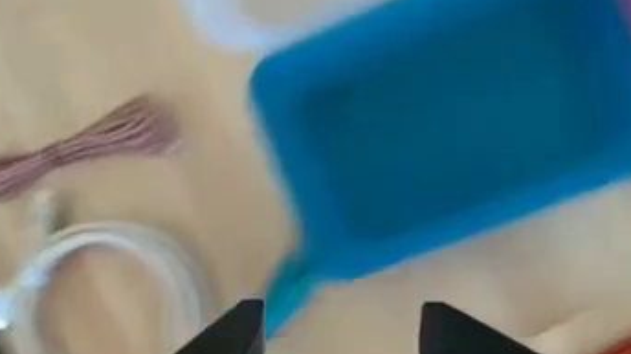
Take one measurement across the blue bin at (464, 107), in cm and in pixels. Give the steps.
Physical size: about 13.0 cm
Opposite edges: (377, 7), (475, 234)
Size in pixels = sqrt((475 - 377)^2 + (234 - 7)^2) = 247 px
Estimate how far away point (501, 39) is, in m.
0.350
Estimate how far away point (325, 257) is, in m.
0.324
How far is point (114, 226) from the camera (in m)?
0.405
